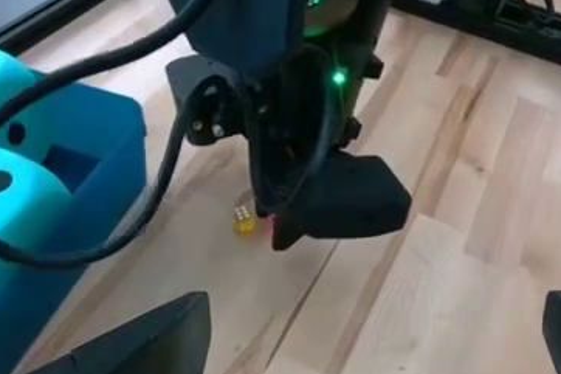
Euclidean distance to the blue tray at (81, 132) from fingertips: 358 mm
